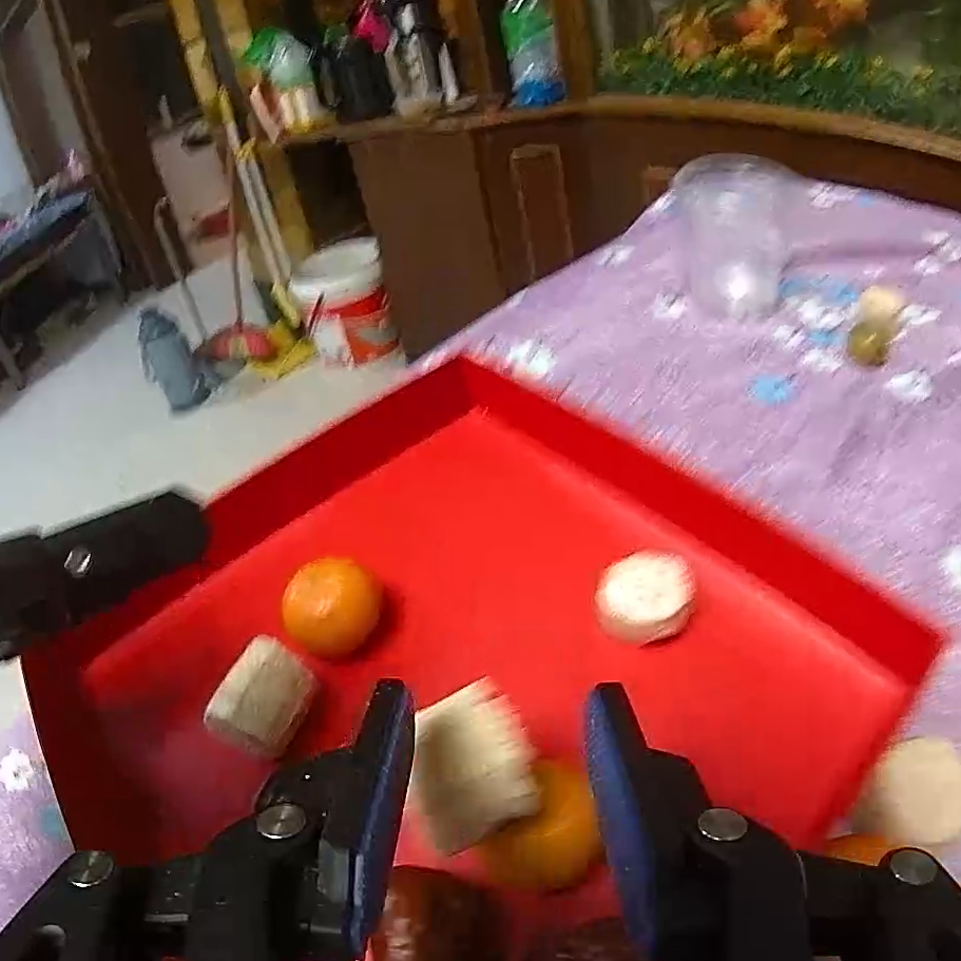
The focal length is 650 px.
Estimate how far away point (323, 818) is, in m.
0.080
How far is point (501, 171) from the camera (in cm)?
127.5
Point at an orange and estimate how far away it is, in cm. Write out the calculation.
Location: (330, 604)
Edge pixels: (291, 580), (370, 632)
Size in the image = √((370 - 291)² + (632 - 580)²) = 95 px
Physical size ≈ 3.2 cm
Distance from the camera = focal length × physical size / size in the image = 650 × 3.2 / 95 = 21.9 cm
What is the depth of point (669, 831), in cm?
7.8
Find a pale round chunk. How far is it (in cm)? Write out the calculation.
Location: (647, 595)
Edge pixels: (596, 598), (693, 598)
Size in the image = 693 - 596 = 97 px
Physical size ≈ 3.1 cm
Distance from the camera = focal length × physical size / size in the image = 650 × 3.1 / 97 = 20.8 cm
